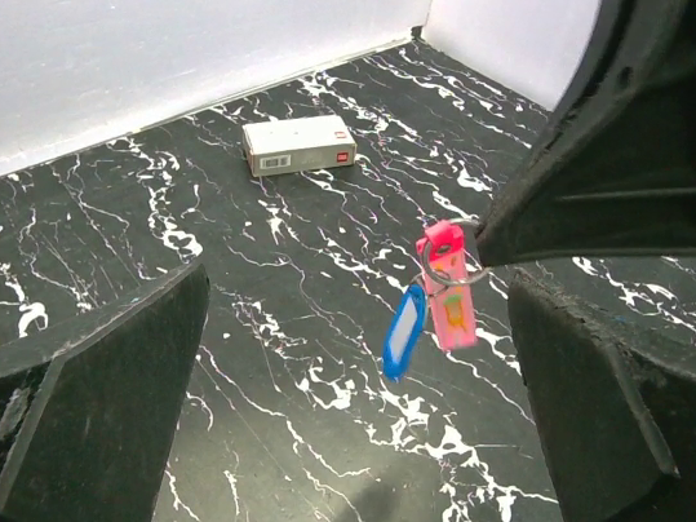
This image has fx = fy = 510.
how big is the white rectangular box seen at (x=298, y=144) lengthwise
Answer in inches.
Best guess, 4.5 inches.
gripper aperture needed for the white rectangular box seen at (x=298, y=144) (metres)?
About 0.060 metres, judging by the image.
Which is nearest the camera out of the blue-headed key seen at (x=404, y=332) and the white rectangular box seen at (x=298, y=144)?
Pretty sure it's the blue-headed key.
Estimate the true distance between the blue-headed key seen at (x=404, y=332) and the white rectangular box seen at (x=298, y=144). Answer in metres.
0.359 metres or so.
